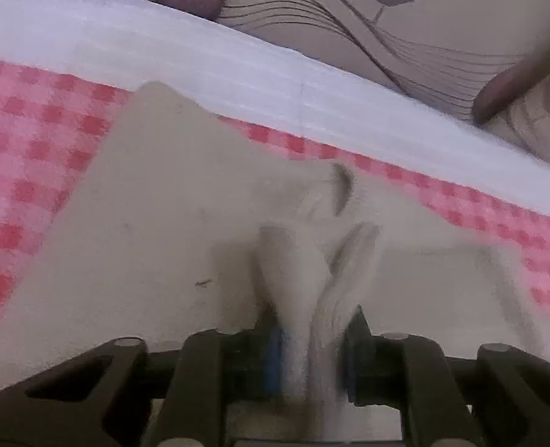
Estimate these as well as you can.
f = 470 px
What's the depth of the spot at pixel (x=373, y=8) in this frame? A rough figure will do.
approx. 33 centimetres
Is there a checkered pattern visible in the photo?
Yes, a checkered pattern is visible.
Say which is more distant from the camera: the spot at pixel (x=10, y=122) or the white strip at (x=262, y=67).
the white strip at (x=262, y=67)
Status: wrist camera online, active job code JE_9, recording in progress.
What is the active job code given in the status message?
The active job code is JE_9.
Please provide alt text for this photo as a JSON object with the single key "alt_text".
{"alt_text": "A dark gripper pinching a fold of pale fabric that lies over a red and white checkered surface."}
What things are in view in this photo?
In view are a piece of pale cloth, a red and white checkered surface, a white strip, a greyish patterned area with dark lines, and the dark jaws of a gripper.
